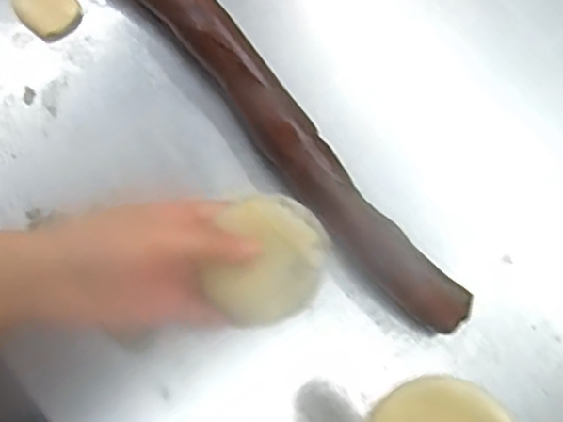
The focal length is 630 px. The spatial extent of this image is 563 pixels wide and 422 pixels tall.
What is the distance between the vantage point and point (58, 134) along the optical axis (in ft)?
1.407

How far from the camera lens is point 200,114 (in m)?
0.448

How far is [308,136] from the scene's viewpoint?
43.1 cm

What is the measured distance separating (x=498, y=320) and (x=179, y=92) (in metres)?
0.263

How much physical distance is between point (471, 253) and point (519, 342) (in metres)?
0.064

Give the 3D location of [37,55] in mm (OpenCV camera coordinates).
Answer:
(-176, -113, 431)

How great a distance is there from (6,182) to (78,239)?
0.138 m

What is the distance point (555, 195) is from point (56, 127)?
0.354m

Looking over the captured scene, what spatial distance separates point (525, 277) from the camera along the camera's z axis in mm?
472

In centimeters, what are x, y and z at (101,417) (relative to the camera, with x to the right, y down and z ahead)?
(-12.1, 13.8, 40.5)

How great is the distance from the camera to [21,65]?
42.6 cm

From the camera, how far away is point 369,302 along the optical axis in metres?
0.441

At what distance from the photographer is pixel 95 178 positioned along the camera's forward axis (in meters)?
0.433

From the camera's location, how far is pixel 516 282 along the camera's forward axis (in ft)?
1.539

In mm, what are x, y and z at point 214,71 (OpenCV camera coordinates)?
(-47, -93, 425)

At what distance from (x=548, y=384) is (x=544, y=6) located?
0.925 ft

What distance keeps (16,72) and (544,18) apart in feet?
1.308

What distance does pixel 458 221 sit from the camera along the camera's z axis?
47.3 cm
